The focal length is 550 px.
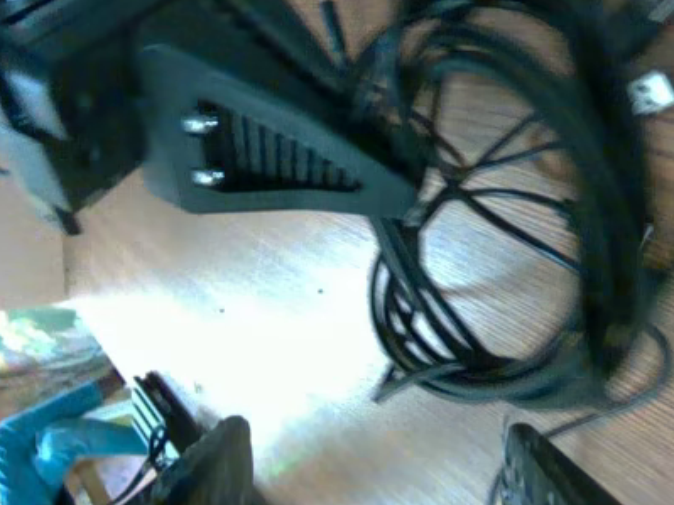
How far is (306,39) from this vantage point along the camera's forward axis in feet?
0.505

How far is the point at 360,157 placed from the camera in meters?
0.146

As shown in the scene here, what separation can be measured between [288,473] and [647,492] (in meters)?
0.267

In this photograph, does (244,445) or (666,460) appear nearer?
(244,445)

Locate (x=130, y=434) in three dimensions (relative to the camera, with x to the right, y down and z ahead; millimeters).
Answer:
(-621, 554, 1721)

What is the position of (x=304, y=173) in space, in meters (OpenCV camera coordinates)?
(-0.009, -0.023, 0.163)

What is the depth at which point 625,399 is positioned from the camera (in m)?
0.196

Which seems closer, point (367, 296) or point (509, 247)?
point (509, 247)

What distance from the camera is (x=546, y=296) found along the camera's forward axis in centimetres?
21.9

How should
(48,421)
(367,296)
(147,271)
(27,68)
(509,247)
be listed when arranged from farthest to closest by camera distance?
(48,421) > (147,271) > (367,296) > (509,247) > (27,68)

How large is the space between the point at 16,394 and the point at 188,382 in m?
2.108

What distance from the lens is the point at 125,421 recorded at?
1.750 m

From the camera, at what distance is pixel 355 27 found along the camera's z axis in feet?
0.960

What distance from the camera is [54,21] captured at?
0.444 ft

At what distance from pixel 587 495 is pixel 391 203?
0.102 m

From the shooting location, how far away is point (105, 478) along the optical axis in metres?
1.789

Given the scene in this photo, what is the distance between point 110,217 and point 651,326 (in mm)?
611

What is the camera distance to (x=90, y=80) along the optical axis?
0.445ft

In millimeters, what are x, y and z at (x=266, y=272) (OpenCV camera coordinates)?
(-49, 14, 395)

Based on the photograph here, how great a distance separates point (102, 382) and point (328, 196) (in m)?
1.827

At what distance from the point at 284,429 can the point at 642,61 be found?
324mm

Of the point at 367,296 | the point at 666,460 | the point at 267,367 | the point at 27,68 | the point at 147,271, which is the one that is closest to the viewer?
the point at 27,68

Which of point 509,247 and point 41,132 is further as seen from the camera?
point 509,247
